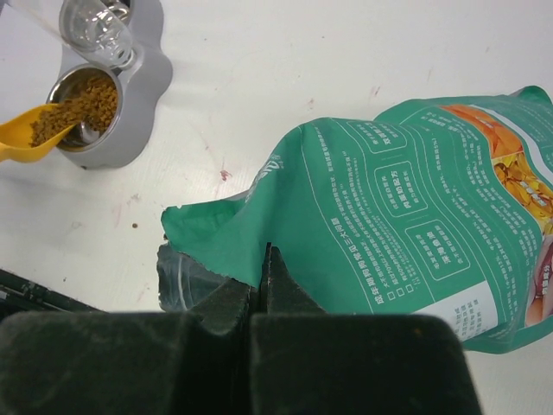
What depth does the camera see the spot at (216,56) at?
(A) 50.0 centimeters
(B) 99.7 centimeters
(A) 50.0 centimeters

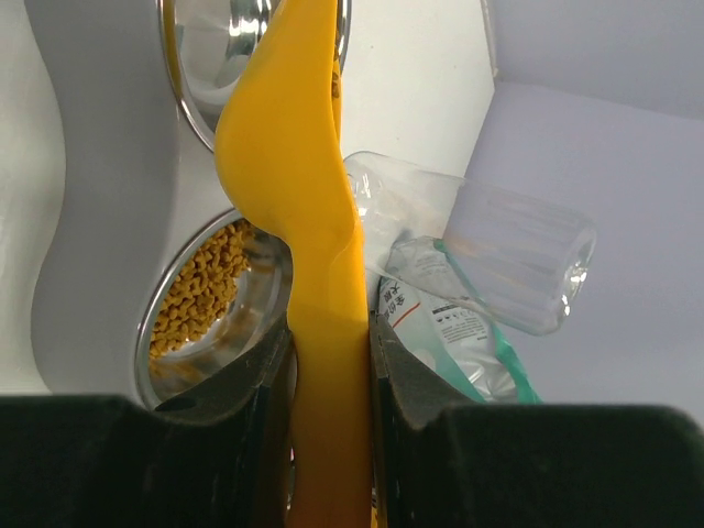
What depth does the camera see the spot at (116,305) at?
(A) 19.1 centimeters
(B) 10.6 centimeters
(A) 19.1 centimeters

